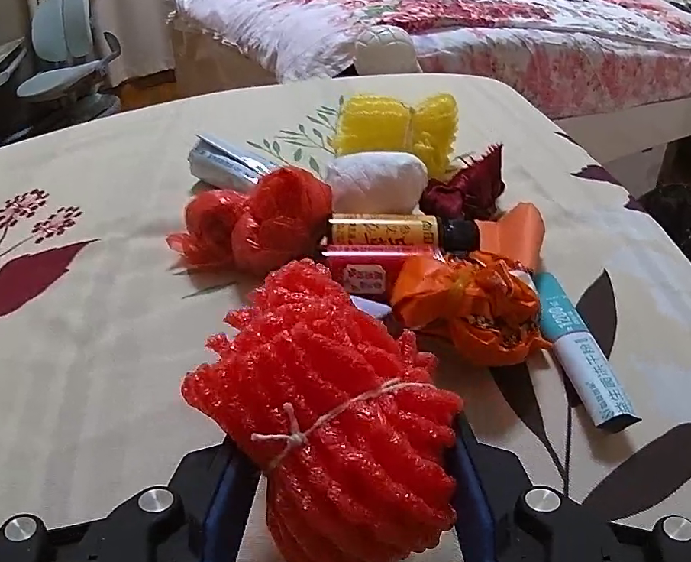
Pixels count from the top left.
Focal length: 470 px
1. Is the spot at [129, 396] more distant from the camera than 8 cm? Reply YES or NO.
YES.
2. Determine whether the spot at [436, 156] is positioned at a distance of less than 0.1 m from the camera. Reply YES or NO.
NO.
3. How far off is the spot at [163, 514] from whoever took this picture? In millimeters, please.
About 69 mm.
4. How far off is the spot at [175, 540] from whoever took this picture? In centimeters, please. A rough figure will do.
That's 7 cm.
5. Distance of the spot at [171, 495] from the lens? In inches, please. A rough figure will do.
3 in, roughly.
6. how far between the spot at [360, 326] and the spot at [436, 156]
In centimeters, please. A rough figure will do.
About 19 cm apart.
